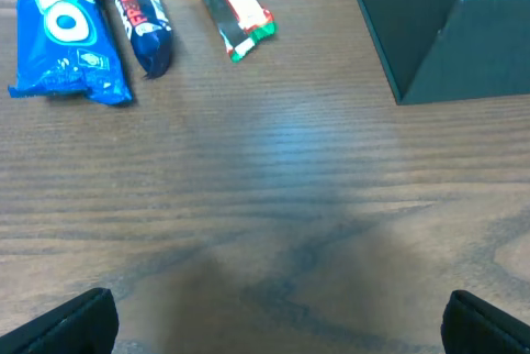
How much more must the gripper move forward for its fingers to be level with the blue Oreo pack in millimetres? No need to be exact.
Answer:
142 millimetres.
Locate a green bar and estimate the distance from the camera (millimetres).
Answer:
(243, 18), 231 millimetres
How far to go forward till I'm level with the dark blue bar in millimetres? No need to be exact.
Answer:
About 157 millimetres.
